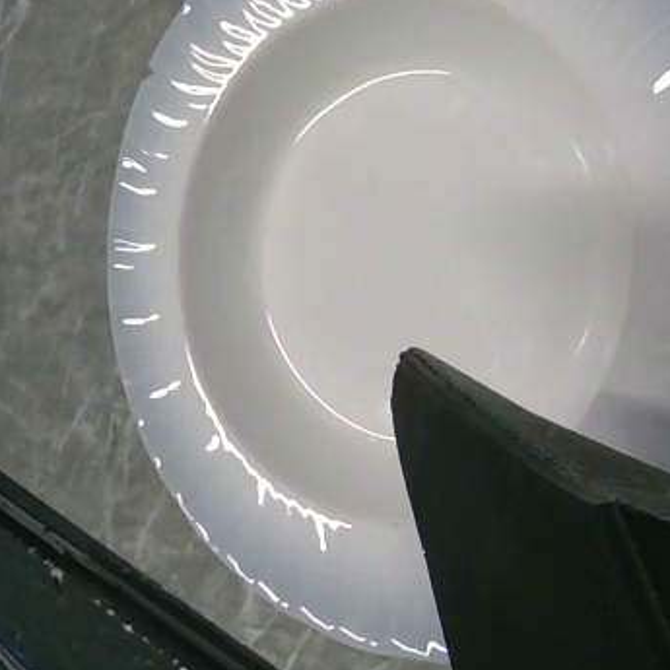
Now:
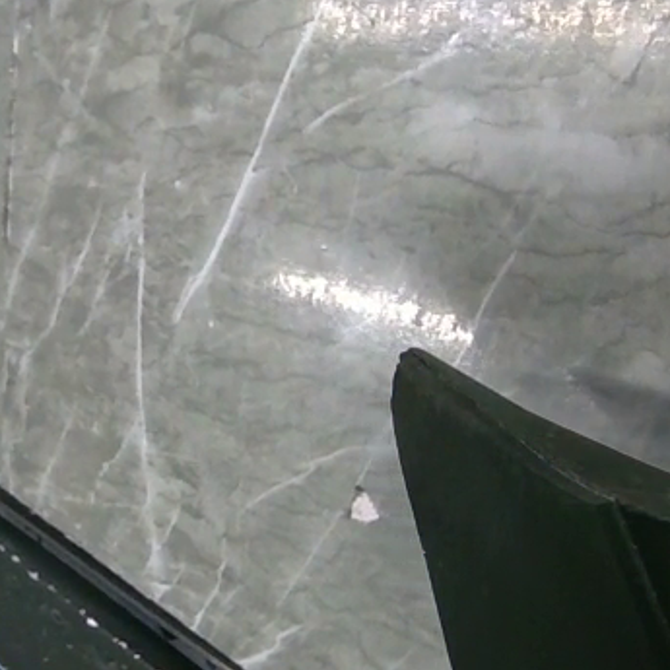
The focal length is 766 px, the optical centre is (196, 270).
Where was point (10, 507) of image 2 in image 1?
[103, 566]
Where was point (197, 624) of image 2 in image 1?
[289, 666]
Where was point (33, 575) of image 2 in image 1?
[128, 628]
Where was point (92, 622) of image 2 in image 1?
out of view
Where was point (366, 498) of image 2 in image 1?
hidden
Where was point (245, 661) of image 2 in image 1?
out of view
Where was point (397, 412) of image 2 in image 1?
on the gripper
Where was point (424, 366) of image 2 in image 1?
on the gripper
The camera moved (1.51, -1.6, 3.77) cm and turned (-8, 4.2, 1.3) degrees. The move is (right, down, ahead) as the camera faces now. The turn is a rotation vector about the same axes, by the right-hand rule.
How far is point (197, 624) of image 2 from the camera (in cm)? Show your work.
Same point in image 1: (289, 666)
Lens distortion: small
With the camera's turn undone = (289, 666) rotated by (8, -4.2, -1.3) degrees = (236, 535)
Shift in y = 535 - 624 = -89 px
Pixels from centre = 535 - 270 = 265 px
Depth = (focal length * move down - pixels from centre * move ahead) / shift = (766 * (-1.6) - 265 * 3.77) / (-89) = (-1225.6 - 999.05) / (-89) = -2224.65 / (-89) = 25.0 cm
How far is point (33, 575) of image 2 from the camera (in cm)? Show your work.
Same point in image 1: (128, 628)
Lens distortion: small
With the camera's turn undone = (128, 628) rotated by (8, -4.2, -1.3) degrees = (83, 509)
Shift in y = 509 - 575 = -66 px
Pixels from centre = 509 - 270 = 239 px
Depth = (focal length * move down - pixels from centre * move ahead) / shift = (766 * (-1.6) - 239 * 3.77) / (-66) = (-1225.6 - 901.03) / (-66) = -2126.63 / (-66) = 32.2 cm
